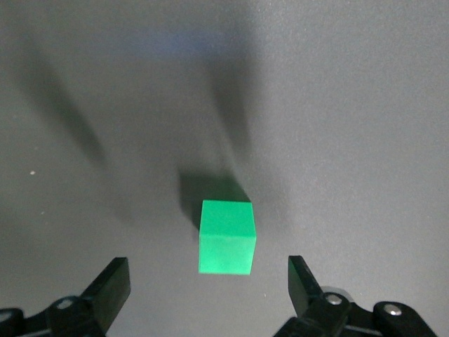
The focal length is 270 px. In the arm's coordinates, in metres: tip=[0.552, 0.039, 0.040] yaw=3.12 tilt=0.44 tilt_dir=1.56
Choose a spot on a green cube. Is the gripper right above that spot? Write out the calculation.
Green cube: at (226, 226)
Going straight down, the gripper lands at: (210, 258)
Gap right in the image: about 0.011 m
Gap up in the image: about 0.019 m
Image right, in the arm's axes = (cos(yaw), sin(yaw)) = (cos(3.12), sin(3.12)) = (-1.000, 0.022)
Image up, in the arm's axes = (-sin(yaw), cos(yaw)) = (-0.022, -1.000)
Move = gap right * image right + gap up * image up = 0.011 * (-1.000, 0.022) + 0.019 * (-0.022, -1.000) = (-0.011, -0.019) m
Target = tip + move = (0.552, 0.039) + (-0.011, -0.019) = (0.541, 0.020) m
Length of the move = sqrt((-0.011)^2 + (-0.019)^2) = 0.022 m
Lined up (within 0.02 m)? 0.022 >= 0.02, so no
